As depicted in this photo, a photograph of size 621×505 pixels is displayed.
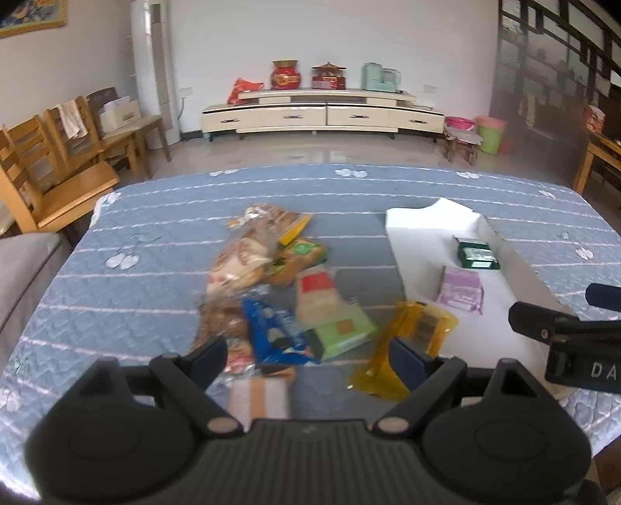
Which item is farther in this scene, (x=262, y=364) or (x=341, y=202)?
(x=341, y=202)

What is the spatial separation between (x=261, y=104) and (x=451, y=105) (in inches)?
71.99

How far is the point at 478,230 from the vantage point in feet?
1.295

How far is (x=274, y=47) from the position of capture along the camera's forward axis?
1966 millimetres

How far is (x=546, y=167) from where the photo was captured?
2111 mm

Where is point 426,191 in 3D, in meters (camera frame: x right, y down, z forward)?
(0.224, -0.160, 0.510)

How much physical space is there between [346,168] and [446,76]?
255.9cm

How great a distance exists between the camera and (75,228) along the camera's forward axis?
104.5cm

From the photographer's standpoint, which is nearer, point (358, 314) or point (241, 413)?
point (241, 413)

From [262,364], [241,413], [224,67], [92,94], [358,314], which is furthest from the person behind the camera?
[224,67]

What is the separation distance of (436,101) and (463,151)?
691 mm

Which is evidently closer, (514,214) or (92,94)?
(514,214)

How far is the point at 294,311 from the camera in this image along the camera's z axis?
0.299 metres

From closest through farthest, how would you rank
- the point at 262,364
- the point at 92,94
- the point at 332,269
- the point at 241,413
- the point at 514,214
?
the point at 241,413 < the point at 262,364 < the point at 332,269 < the point at 514,214 < the point at 92,94

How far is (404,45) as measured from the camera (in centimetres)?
191.1

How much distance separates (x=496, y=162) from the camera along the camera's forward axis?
6.964ft

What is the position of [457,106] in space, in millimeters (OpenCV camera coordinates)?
(1468, -1671, 2266)

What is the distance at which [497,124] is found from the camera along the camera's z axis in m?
2.101

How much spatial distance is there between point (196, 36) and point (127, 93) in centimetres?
79.8

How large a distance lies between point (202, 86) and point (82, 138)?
49.86 inches

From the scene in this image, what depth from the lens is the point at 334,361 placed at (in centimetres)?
25.4

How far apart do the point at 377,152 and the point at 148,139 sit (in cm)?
200.2

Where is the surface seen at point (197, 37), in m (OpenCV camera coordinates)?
(-1.007, -2.136, 1.809)
